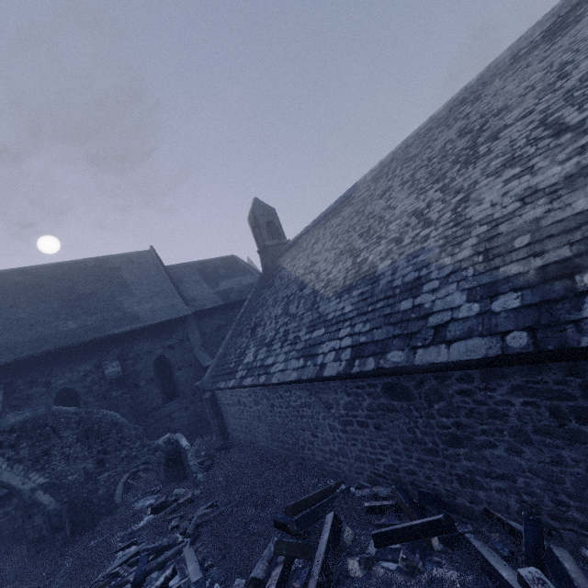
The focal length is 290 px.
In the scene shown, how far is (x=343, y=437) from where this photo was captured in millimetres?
6871

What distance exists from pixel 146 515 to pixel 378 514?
8319 millimetres

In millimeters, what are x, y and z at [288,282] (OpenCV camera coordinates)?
(-266, -512, 13102)

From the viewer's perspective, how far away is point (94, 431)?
10.3 metres

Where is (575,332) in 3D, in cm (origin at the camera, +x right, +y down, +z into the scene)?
(294, 40, 307)

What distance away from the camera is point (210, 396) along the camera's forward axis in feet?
47.6

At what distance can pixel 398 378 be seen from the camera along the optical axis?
5.20m

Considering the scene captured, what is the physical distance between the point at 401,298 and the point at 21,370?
16588mm

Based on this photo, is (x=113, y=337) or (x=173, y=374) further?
(x=173, y=374)

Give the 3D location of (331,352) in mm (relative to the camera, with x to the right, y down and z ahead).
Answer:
(875, 1371, 6910)

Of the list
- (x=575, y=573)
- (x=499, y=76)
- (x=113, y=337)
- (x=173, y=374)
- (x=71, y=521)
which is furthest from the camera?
(x=173, y=374)

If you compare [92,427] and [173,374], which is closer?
[92,427]

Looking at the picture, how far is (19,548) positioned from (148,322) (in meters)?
9.54

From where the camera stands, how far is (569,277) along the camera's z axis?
3436mm

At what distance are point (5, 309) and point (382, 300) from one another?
19.0 m

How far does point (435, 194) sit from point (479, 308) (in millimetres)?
3764

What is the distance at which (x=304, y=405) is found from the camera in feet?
26.1

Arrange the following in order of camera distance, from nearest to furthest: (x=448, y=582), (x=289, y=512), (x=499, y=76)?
(x=448, y=582) < (x=289, y=512) < (x=499, y=76)

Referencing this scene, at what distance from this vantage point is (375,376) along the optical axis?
537 centimetres

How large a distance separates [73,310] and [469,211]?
1871 cm

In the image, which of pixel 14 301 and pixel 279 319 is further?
pixel 14 301

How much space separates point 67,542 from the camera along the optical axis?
9.05 m

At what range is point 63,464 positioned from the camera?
9.74m
